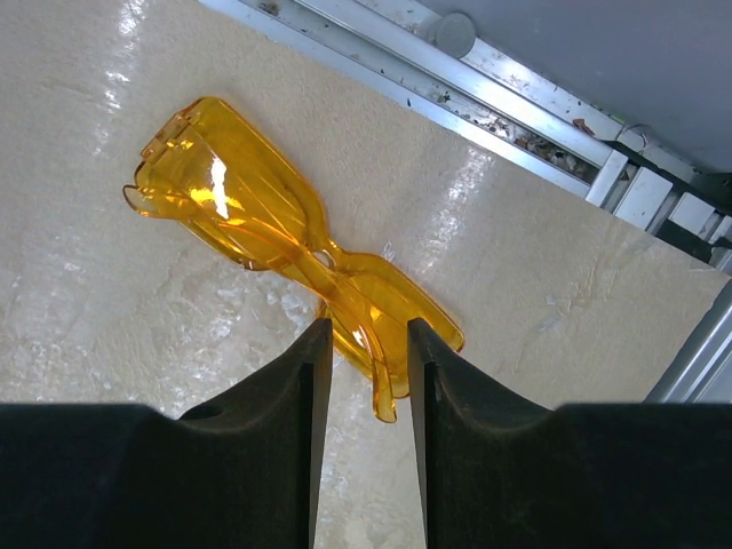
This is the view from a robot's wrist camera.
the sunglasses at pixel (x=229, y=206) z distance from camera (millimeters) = 166
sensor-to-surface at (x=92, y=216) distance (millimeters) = 167
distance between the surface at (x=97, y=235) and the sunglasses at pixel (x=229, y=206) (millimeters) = 53
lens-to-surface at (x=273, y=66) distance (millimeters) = 159
